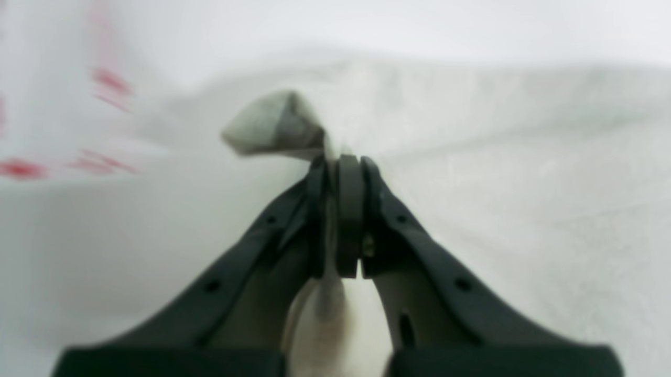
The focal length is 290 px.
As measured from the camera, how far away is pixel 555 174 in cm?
15.7

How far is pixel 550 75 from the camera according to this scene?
15.3 centimetres

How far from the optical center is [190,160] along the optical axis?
0.526 ft

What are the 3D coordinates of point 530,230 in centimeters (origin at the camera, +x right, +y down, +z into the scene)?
(10.5, 2.2, 15.8)

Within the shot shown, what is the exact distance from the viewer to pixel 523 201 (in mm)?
158

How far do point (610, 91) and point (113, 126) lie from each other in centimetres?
27.6

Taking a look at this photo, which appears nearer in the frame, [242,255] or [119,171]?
[242,255]

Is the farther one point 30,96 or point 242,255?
point 30,96

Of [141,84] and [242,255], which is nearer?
[242,255]

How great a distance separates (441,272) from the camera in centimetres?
6.5

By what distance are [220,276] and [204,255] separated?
0.110m

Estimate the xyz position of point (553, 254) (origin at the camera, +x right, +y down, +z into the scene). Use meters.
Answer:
(0.118, 0.035, 0.157)

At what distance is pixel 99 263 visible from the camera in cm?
16.3

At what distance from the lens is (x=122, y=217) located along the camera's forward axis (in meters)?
0.162

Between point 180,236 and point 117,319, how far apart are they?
6.2cm

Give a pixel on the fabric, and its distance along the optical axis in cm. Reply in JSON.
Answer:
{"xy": [498, 157], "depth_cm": 15.5}

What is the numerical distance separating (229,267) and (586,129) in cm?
19.1

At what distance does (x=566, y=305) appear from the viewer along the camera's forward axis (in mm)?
157
